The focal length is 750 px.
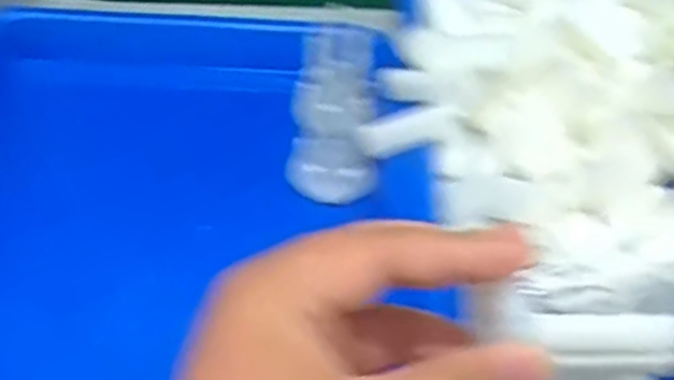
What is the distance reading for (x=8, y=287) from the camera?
1.214ft

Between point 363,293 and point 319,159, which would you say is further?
point 319,159

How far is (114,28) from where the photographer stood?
42.0 cm

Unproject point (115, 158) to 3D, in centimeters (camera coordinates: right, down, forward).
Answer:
(-12.1, -1.7, 40.9)

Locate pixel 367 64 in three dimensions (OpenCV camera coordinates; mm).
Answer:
(16, -66, 391)

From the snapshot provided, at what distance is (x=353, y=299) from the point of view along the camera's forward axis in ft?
0.728

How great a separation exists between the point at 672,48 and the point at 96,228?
32.4 cm

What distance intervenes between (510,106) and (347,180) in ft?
0.305

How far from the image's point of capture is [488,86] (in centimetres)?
38.5

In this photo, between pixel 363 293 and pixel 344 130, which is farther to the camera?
pixel 344 130

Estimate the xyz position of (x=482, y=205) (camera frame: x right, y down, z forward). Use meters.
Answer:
(0.071, 0.007, 0.364)

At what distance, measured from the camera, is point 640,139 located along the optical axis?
0.378 meters

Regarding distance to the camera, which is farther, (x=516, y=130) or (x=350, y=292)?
(x=516, y=130)

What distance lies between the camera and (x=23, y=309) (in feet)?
1.218

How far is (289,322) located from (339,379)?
2.1 centimetres

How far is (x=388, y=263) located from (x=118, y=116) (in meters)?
0.243

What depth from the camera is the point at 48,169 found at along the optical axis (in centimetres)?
39.4

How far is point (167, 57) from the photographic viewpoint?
1.396 feet

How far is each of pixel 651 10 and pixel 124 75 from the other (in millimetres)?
291

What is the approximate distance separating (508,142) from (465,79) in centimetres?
4.0

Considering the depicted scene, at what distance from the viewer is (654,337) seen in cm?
23.1
